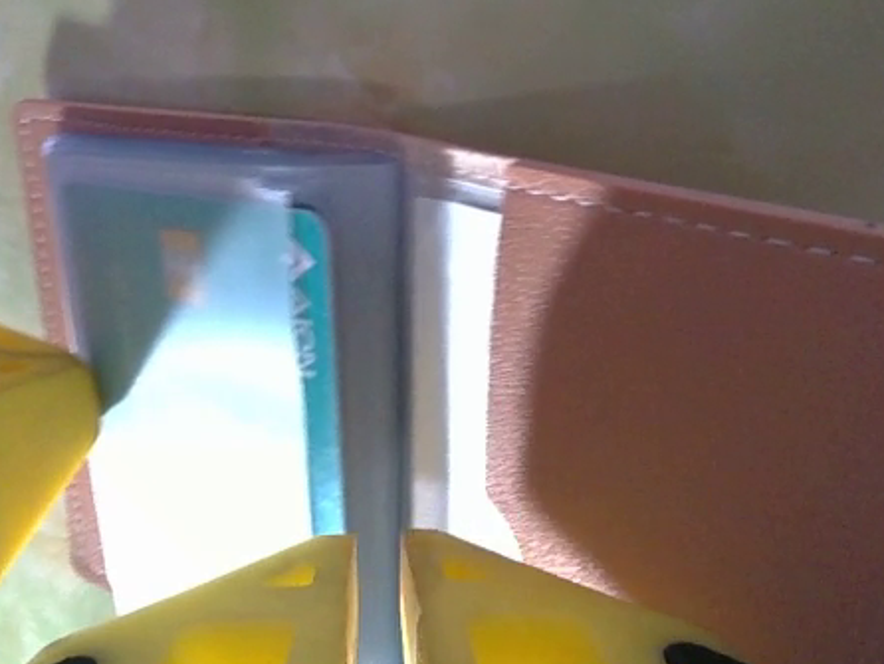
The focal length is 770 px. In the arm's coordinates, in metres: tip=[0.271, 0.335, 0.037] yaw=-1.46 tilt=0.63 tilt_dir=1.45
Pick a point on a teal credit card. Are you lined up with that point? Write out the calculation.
Teal credit card: pixel (312, 250)
Spot straight below the gripper: (466, 484)
Error right in the picture ≈ -0.014 m
Error up in the picture ≈ 0.037 m
Picture right, in the arm's axes = (cos(yaw), sin(yaw)) = (cos(-1.46), sin(-1.46)) = (0.111, -0.994)
Picture up, in the arm's axes = (-sin(yaw), cos(yaw)) = (0.994, 0.111)
Move = error right × picture right + error up × picture up = -0.014 × (0.111, -0.994) + 0.037 × (0.994, 0.111) = (0.035, 0.018) m
Target = tip + move = (0.271, 0.335) + (0.035, 0.018) = (0.306, 0.353) m
Length of the move = √(0.035² + 0.018²) = 0.039 m
Lined up (within 0.02 m)? 0.039 ≥ 0.02, so no
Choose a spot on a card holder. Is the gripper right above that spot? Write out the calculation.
Card holder: pixel (736, 429)
Spot straight below the gripper: (466, 484)
Error right in the picture ≈ 0.034 m
Error up in the picture ≈ 0.019 m
Picture right, in the arm's axes = (cos(yaw), sin(yaw)) = (cos(-1.46), sin(-1.46)) = (0.111, -0.994)
Picture up, in the arm's axes = (-sin(yaw), cos(yaw)) = (0.994, 0.111)
Move = error right × picture right + error up × picture up = 0.034 × (0.111, -0.994) + 0.019 × (0.994, 0.111) = (0.023, -0.032) m
Target = tip + move = (0.271, 0.335) + (0.023, -0.032) = (0.294, 0.303) m
Length of the move = √(0.023² + (-0.032)²) = 0.039 m
Lined up (within 0.02 m)? 0.039 ≥ 0.02, so no
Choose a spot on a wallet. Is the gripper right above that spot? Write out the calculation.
Wallet: pixel (704, 405)
Spot straight below the gripper: (466, 484)
Error right in the picture ≈ 0.030 m
Error up in the picture ≈ 0.021 m
Picture right, in the arm's axes = (cos(yaw), sin(yaw)) = (cos(-1.46), sin(-1.46)) = (0.111, -0.994)
Picture up, in the arm's axes = (-sin(yaw), cos(yaw)) = (0.994, 0.111)
Move = error right × picture right + error up × picture up = 0.030 × (0.111, -0.994) + 0.021 × (0.994, 0.111) = (0.024, -0.027) m
Target = tip + move = (0.271, 0.335) + (0.024, -0.027) = (0.295, 0.308) m
Length of the move = √(0.024² + (-0.027)²) = 0.036 m
Lined up (within 0.02 m)? 0.036 ≥ 0.02, so no
